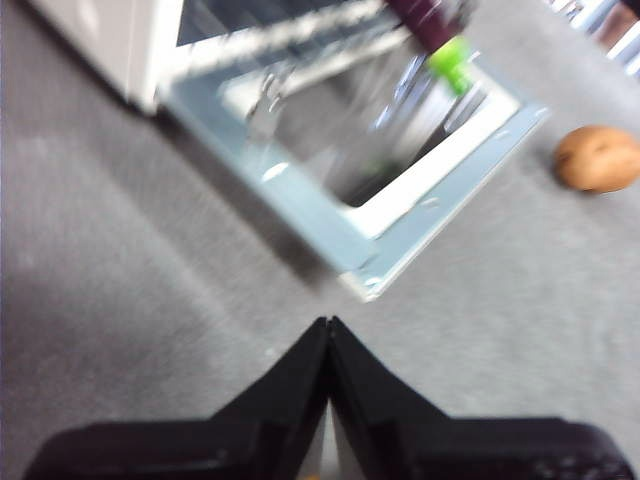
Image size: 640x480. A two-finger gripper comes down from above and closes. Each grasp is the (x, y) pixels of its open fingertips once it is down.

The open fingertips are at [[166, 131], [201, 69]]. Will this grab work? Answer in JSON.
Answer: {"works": false, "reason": "misses"}

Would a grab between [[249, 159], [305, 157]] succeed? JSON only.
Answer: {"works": false, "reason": "misses"}

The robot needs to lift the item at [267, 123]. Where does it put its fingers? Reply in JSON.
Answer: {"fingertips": [[233, 121], [287, 121]]}

